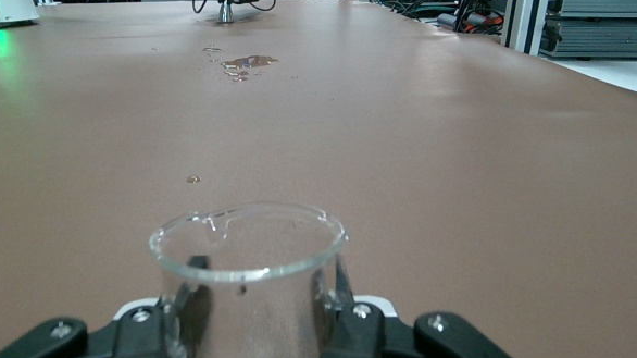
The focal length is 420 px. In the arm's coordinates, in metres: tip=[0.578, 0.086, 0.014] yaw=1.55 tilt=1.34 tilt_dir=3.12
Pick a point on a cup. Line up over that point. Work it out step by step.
Cup: at (251, 297)
Spot straight below the gripper: (263, 272)
Offset right in the image ~ -0.001 m
Offset up in the image ~ -0.048 m
Image right, in the arm's axes = (cos(yaw), sin(yaw)) = (cos(1.55), sin(1.55)) = (0.021, 1.000)
Image up, in the arm's axes = (-sin(yaw), cos(yaw)) = (-1.000, 0.021)
Move = offset right * image right + offset up * image up = -0.001 * (0.021, 1.000) + (-0.048) * (-1.000, 0.021) = (0.048, -0.002) m
Target = tip + move = (0.578, 0.086) + (0.048, -0.002) = (0.626, 0.084) m
Distance to move = sqrt(0.048**2 + (-0.002)**2) = 0.048 m
Lined up before the move (within 0.02 m)? 0.048 >= 0.02, so no
